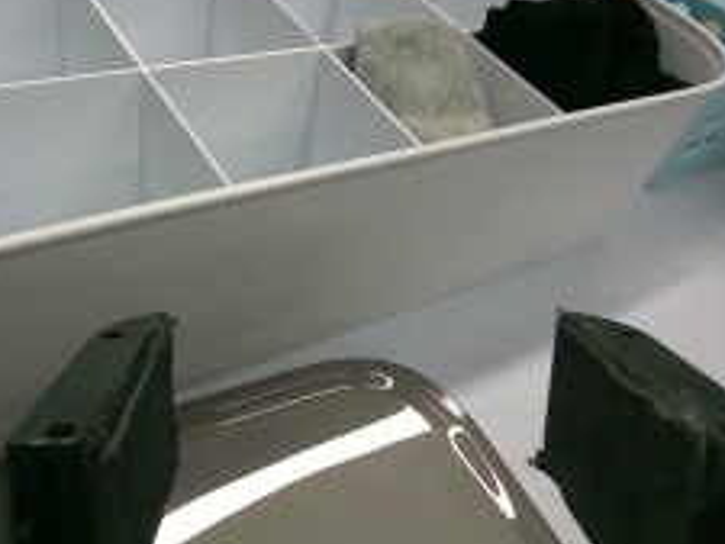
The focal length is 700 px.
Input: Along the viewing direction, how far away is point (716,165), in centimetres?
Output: 36
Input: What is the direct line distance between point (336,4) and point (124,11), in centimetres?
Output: 10
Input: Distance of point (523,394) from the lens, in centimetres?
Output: 23
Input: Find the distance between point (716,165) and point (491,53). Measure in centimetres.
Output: 16
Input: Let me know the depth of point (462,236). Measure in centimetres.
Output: 21
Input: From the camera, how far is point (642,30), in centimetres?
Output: 26
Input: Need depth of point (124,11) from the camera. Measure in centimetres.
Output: 27
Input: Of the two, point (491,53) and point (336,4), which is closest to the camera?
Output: point (491,53)
